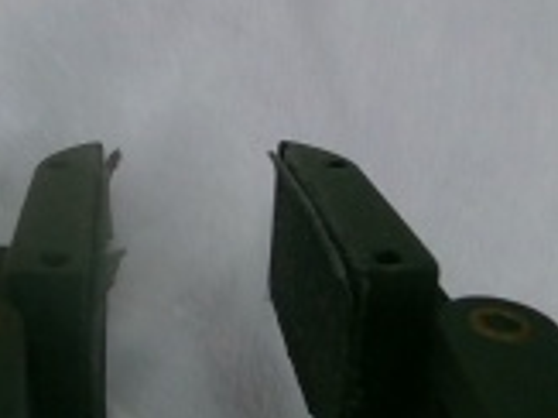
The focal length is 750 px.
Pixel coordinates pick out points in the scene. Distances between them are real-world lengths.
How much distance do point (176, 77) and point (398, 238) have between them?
0.083m

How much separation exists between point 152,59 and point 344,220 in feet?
0.264

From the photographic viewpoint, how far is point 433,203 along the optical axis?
0.171 metres

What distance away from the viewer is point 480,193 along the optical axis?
7.00 inches

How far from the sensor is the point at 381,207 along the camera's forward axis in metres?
0.090

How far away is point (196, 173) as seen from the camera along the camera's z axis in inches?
5.49

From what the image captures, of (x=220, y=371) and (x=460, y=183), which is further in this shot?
(x=460, y=183)

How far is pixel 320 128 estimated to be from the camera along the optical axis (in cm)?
16.6

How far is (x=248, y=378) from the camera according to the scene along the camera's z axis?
118 millimetres

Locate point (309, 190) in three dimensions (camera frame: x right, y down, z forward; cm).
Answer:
(0.3, -0.2, 9.3)

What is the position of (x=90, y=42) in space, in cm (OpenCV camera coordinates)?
(-3.8, -3.3, 14.4)

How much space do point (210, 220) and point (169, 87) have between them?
0.033 metres

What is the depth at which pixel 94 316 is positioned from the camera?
0.244 feet

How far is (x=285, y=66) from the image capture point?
0.169 m

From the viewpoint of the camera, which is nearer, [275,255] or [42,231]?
[42,231]

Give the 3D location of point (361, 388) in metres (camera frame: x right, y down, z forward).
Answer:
(0.008, 0.018, 0.080)

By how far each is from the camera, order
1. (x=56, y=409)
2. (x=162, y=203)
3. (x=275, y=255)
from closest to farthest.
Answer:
(x=56, y=409), (x=275, y=255), (x=162, y=203)

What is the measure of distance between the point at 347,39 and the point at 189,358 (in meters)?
0.095

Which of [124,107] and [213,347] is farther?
[124,107]

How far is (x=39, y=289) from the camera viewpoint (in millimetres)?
72

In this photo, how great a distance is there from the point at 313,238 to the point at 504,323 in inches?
0.84

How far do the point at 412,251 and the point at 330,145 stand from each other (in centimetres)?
8.6

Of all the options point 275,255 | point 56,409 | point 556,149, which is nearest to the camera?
point 56,409
